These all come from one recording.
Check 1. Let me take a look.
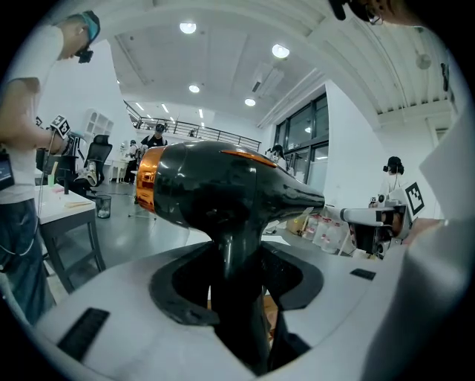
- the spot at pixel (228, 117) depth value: 6.27 metres.
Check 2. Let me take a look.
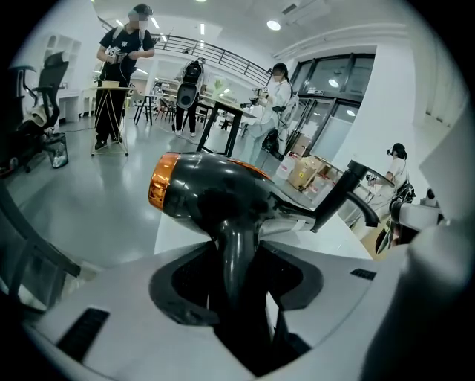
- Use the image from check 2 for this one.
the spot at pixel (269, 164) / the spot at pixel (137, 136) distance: 2.76 metres.
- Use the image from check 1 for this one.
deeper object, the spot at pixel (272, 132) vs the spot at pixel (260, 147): The spot at pixel (260, 147).
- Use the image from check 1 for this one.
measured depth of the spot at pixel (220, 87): 4.71 metres.
